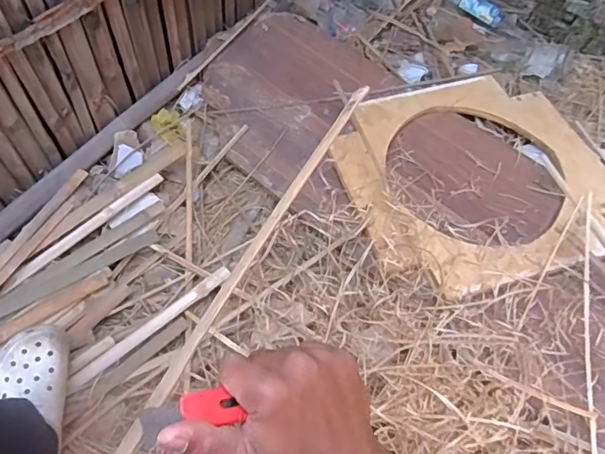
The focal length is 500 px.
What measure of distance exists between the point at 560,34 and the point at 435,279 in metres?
0.780

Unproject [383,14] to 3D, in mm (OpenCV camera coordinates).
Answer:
(201, -542, 1266)

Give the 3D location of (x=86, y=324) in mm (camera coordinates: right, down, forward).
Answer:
(-357, 158, 806)

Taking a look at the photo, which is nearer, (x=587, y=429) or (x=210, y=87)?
(x=587, y=429)

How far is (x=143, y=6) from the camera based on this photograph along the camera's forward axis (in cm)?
92.6

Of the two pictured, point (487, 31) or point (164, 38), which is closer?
point (164, 38)

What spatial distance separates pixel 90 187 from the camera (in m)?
0.934

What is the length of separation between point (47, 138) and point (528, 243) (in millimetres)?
880

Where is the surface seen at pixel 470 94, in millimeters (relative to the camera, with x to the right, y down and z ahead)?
(350, -285, 1097)

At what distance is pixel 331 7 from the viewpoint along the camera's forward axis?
1.265m

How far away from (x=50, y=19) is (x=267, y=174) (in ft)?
1.549

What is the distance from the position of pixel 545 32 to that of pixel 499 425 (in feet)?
3.199

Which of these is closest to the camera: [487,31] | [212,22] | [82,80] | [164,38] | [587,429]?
[587,429]

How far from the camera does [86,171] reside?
3.122 feet

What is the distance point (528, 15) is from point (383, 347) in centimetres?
94.0

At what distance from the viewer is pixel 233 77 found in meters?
1.104

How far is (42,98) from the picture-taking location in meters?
0.838

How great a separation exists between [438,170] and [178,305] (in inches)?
21.89

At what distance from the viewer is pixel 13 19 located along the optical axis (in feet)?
2.340

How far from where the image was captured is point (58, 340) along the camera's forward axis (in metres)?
0.712

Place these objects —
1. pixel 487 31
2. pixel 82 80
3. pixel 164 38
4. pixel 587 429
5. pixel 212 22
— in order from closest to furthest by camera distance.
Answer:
pixel 587 429 → pixel 82 80 → pixel 164 38 → pixel 212 22 → pixel 487 31

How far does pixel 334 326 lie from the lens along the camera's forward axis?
81.6 centimetres

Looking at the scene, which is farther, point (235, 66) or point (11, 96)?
point (235, 66)
